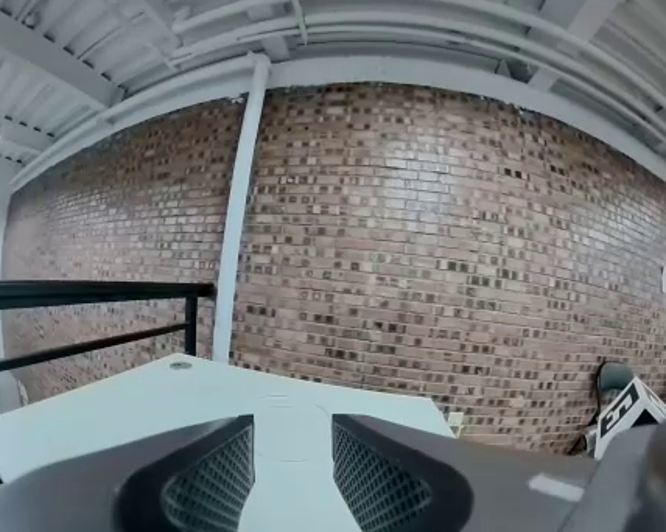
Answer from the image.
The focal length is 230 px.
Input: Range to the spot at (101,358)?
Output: approximately 4.5 feet
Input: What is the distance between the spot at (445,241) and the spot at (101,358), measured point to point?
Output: approximately 9.1 feet
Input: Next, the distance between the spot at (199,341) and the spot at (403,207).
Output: approximately 4.8 feet
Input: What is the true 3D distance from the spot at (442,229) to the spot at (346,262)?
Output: approximately 1.8 feet
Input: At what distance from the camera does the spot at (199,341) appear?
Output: approximately 4.3 feet
